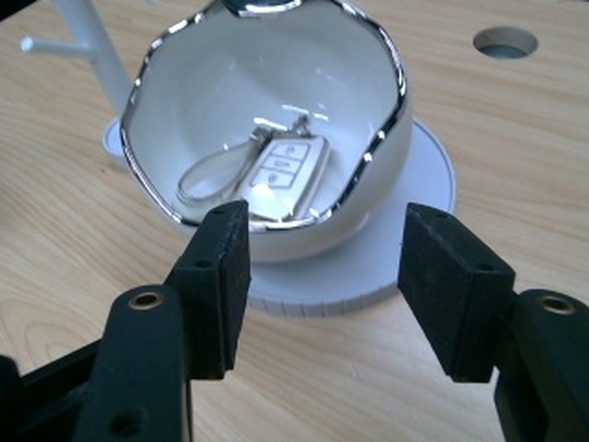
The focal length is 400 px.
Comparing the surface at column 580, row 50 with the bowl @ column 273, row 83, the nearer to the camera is the bowl @ column 273, row 83.
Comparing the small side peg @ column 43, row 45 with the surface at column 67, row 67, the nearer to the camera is the small side peg @ column 43, row 45.
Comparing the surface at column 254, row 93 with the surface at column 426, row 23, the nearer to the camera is the surface at column 254, row 93.
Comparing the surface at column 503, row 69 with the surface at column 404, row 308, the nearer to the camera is the surface at column 404, row 308.
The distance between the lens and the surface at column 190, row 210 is 0.178 metres.
